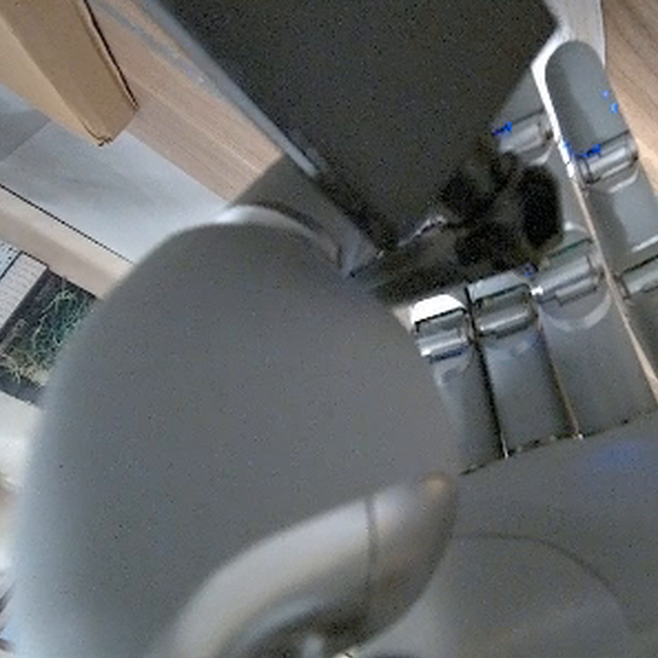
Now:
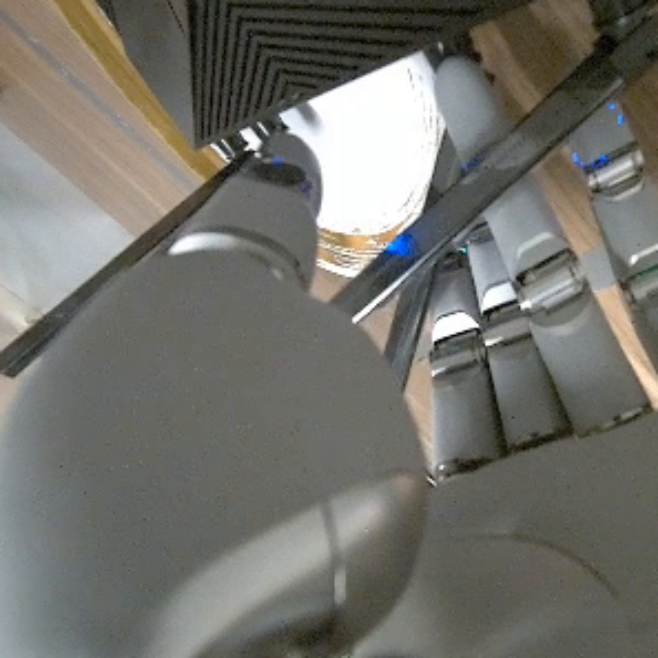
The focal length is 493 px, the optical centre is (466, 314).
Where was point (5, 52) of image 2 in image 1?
[147, 72]
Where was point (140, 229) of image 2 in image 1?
hidden
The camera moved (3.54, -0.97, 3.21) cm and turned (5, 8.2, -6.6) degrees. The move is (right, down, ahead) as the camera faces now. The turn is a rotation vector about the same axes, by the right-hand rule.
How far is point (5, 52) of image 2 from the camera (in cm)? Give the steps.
In image 1: (147, 72)
Lens distortion: small, but non-square pixels can throw off triangulation
Estimated depth: about 39.8 cm
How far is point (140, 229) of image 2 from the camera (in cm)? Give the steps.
In image 1: hidden, so can't triangulate
Estimated depth: about 56.1 cm
